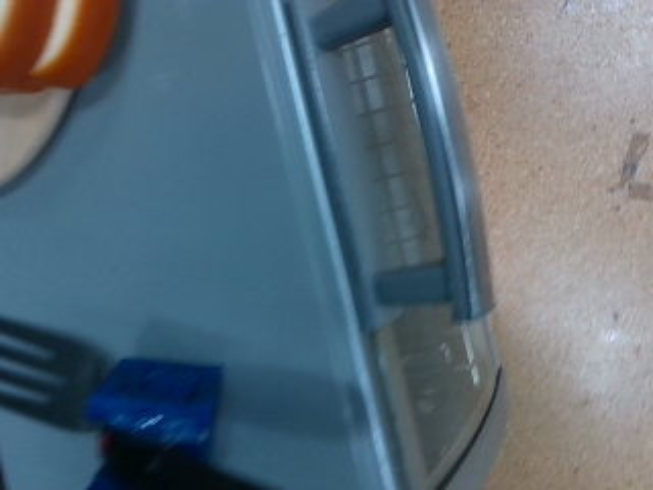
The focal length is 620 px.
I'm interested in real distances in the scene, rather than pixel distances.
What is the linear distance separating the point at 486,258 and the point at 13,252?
20.2cm

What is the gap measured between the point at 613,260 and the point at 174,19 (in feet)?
1.12

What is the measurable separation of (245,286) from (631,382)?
32.9cm

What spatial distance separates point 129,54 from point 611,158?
33.1cm

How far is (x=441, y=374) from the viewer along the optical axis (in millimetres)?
354

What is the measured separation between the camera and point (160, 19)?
0.806 ft

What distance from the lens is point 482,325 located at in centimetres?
37.7

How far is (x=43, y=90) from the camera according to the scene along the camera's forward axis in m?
0.25

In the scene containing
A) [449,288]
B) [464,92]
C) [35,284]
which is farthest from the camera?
[464,92]

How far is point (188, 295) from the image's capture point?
0.26 meters

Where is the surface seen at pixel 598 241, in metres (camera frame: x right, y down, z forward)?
(0.186, -0.001, 0.445)

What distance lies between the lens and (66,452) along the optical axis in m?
0.28

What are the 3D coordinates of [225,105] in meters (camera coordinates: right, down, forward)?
(-0.043, -0.054, 0.244)

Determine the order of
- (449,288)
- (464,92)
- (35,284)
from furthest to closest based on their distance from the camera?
(464,92) > (35,284) > (449,288)

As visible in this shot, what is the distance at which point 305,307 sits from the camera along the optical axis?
9.62 inches

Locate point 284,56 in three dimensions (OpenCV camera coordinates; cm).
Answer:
(-2.0, -7.1, 23.5)

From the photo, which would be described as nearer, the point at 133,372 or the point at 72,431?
the point at 133,372

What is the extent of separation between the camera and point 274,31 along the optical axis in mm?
235

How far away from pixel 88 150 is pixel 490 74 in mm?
299

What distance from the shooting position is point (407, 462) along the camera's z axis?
25.3 centimetres

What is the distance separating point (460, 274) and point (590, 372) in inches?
11.38

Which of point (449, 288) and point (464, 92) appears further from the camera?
point (464, 92)

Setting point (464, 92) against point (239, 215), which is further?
point (464, 92)
